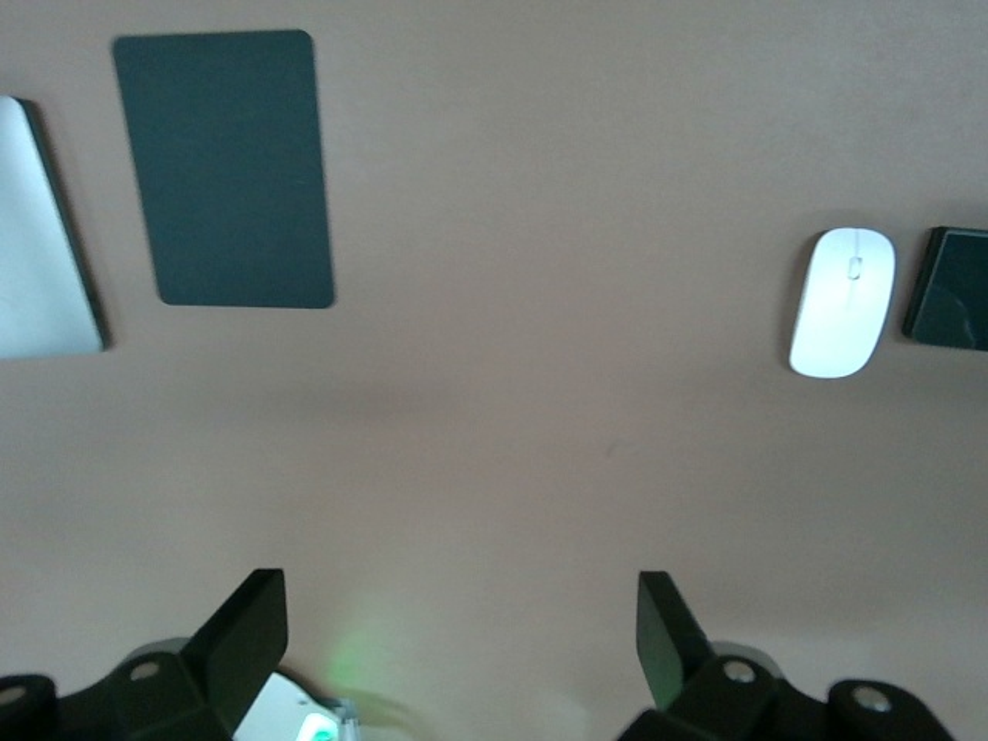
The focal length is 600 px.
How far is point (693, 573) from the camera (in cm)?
54.1
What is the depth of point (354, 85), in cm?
44.2
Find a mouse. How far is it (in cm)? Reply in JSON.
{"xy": [845, 301], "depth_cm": 42.3}
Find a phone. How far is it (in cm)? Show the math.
Pixel: (950, 287)
Opposite edges: (944, 227), (944, 346)
Apparent span = 346 - 227 = 119 px
True span ≈ 8.7 cm
Distance from the camera = focal length × true span / apparent span = 600 × 8.7 / 119 = 43.9 cm
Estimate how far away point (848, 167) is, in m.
0.418
